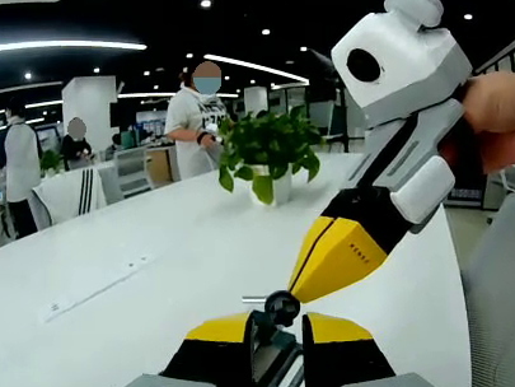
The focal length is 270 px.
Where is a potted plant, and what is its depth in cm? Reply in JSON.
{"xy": [268, 145], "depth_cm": 75.6}
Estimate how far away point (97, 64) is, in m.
4.060
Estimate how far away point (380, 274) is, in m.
0.419
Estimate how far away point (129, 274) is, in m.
0.465
